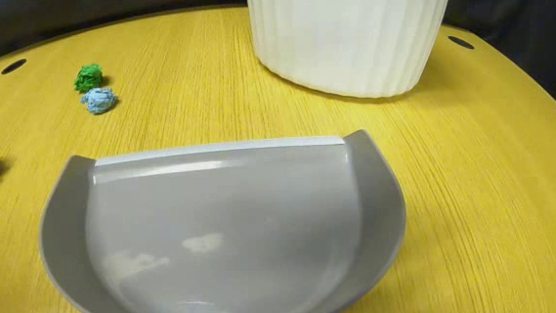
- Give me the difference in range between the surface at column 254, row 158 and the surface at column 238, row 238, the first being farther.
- Roughly 3.6 cm.
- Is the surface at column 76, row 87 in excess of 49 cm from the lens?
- No
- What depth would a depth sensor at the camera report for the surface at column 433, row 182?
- The camera is 21.1 cm from the surface at column 433, row 182.
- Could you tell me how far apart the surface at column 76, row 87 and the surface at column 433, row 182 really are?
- Roughly 34.7 cm.
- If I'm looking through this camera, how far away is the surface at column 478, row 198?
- 20.4 cm or so.
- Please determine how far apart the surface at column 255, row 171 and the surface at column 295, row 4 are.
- About 15.3 cm.
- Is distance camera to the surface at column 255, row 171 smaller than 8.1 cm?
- No
